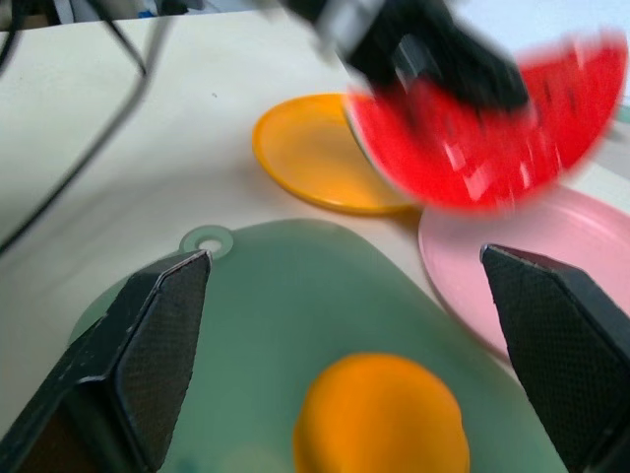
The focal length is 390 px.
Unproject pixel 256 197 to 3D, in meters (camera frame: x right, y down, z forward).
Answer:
(-0.046, -0.033, 0.335)

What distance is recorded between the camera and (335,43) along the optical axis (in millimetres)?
227

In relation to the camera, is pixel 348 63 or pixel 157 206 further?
pixel 157 206

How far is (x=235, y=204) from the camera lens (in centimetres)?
32.5

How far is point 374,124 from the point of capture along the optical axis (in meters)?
0.254

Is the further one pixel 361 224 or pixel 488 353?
pixel 361 224

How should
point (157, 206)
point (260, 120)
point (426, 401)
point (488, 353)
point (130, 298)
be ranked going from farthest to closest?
point (260, 120)
point (157, 206)
point (488, 353)
point (426, 401)
point (130, 298)

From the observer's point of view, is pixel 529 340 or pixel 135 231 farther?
pixel 135 231

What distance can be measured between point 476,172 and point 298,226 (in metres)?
0.135

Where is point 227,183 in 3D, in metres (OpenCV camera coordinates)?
(-0.073, -0.047, 0.346)

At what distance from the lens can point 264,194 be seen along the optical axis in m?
0.338

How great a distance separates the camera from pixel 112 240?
0.278m

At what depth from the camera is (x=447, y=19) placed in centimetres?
20.8

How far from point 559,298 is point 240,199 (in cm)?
28.3

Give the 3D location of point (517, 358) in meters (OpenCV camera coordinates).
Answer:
(0.046, 0.027, 0.085)

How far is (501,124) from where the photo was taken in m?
0.234

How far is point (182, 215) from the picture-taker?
30.8cm

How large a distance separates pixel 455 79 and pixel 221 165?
0.724 feet

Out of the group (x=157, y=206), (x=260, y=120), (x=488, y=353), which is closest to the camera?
(x=488, y=353)

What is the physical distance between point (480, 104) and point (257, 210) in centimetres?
18.1

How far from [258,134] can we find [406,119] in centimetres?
18.9

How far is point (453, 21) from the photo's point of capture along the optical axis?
0.690 feet

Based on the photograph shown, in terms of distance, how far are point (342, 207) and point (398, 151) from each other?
0.085 m
